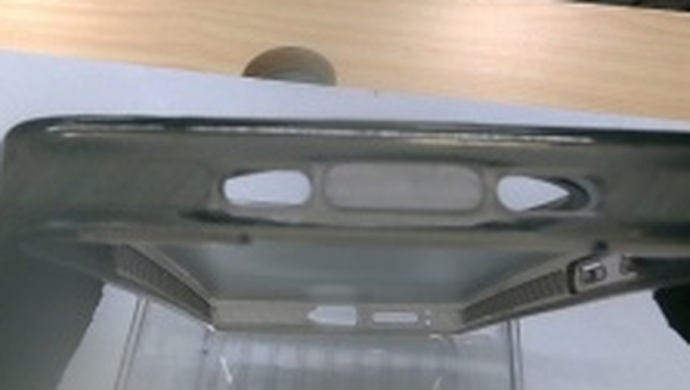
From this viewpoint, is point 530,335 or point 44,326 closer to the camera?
point 44,326

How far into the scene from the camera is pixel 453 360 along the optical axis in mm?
249

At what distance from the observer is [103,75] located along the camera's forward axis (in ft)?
1.05

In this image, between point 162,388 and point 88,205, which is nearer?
point 88,205

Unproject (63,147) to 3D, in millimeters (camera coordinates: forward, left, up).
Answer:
(60, 26, 4)

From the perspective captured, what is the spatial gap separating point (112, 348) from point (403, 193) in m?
0.21

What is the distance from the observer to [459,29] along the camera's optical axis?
372 millimetres

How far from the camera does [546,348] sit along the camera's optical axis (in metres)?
0.25

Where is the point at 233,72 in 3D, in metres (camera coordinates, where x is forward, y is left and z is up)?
(0.353, 0.060, 0.065)

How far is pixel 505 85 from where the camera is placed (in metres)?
0.35

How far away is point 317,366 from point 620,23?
26.4 cm

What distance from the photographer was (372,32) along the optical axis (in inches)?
14.56

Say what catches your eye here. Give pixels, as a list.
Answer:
- clear phone case (409, 208)

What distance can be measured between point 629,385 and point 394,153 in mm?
221

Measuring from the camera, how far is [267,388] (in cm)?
24.2

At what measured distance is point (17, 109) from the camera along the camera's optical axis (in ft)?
1.00

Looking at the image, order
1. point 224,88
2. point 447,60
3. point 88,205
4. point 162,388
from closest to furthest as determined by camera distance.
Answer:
1. point 88,205
2. point 162,388
3. point 224,88
4. point 447,60

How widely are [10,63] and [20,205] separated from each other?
30.2cm
